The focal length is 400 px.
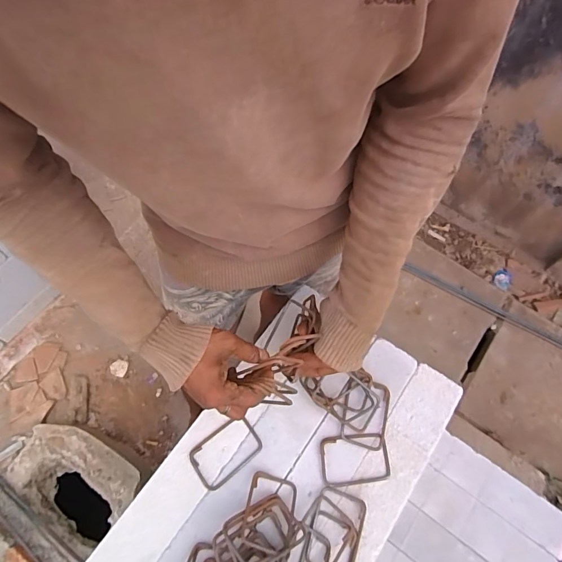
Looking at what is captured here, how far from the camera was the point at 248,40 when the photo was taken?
0.223 meters

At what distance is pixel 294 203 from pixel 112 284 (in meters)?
0.205

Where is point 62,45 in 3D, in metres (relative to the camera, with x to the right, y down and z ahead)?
(-0.112, -0.121, 0.205)

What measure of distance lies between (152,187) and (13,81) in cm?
12.7

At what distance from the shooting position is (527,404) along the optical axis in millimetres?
1356

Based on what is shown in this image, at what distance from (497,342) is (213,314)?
1.201 m

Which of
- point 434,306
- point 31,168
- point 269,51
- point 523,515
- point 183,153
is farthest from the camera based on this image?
point 434,306

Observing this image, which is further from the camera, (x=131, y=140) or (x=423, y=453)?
(x=423, y=453)

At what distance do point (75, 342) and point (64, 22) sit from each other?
1271 mm

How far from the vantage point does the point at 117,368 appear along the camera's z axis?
126.5 centimetres

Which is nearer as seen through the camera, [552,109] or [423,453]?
[423,453]

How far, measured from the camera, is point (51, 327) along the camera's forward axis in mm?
1302

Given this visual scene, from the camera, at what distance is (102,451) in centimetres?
107.8

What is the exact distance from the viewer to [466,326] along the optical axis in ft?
4.887

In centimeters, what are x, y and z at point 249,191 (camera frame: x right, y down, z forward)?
(-2.9, -8.1, 36.0)

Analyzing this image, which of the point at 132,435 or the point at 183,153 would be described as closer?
the point at 183,153

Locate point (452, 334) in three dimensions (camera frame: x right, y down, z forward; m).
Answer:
(0.639, 0.198, 1.492)

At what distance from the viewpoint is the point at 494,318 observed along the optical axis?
1.483m

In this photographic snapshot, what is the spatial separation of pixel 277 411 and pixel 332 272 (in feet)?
0.869

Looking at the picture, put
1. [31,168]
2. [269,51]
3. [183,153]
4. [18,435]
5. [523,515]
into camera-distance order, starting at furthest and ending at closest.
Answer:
[18,435], [523,515], [31,168], [183,153], [269,51]

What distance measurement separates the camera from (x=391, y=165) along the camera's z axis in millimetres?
407

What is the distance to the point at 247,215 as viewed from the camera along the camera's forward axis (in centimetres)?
43.5

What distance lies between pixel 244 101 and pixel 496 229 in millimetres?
1629
